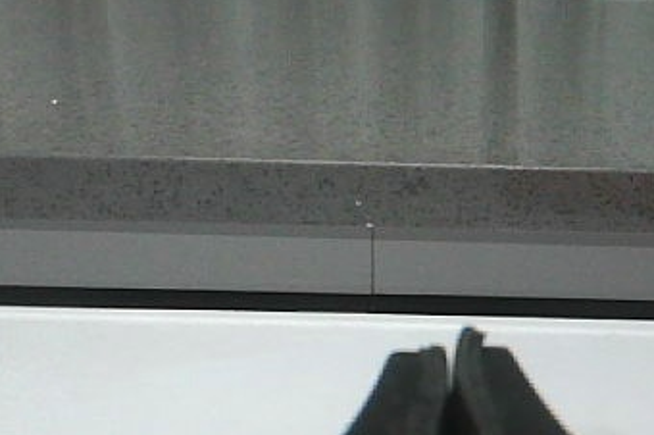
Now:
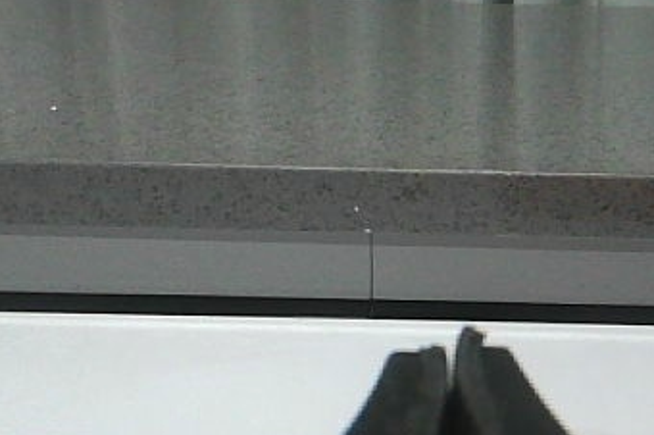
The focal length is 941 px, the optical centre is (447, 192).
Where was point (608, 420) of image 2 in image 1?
[611, 415]
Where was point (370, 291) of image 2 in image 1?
[371, 286]
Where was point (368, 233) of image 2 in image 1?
[369, 228]
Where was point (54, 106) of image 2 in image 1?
[55, 101]
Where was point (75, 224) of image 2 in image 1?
[76, 218]
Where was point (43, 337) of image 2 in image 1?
[43, 332]
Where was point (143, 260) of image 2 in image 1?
[143, 255]
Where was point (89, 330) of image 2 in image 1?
[89, 324]
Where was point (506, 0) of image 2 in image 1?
out of view
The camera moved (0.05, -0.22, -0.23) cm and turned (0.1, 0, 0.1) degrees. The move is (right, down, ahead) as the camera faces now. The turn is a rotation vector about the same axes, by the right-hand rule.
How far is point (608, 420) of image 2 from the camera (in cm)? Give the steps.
Same point in image 1: (611, 415)
Lens distortion: small
With the camera's turn undone = (611, 415) rotated by (-0.1, 0, -0.1) degrees = (611, 416)
Shift in y = 416 - 420 = -4 px, too small to triangulate
Depth by eye: about 48.6 cm
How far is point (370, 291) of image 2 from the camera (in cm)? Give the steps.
Same point in image 1: (371, 286)
Lens distortion: small
With the camera's turn undone = (371, 286) rotated by (-0.1, 0, -0.1) degrees = (371, 288)
Shift in y = 288 - 291 = -3 px, too small to triangulate
Depth by eye: about 58.9 cm
